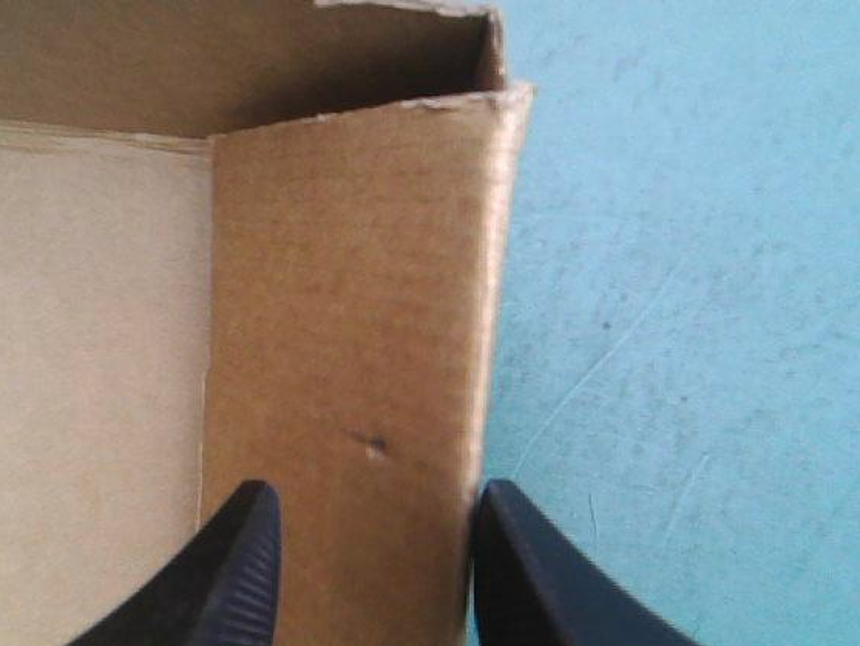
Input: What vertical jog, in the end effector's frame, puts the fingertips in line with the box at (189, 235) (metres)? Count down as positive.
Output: -0.02
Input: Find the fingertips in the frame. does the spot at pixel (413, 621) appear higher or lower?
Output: lower
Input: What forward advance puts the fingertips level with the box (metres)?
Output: 0.11
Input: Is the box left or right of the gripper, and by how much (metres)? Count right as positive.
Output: -0.05
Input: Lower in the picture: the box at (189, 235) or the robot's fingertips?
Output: the robot's fingertips
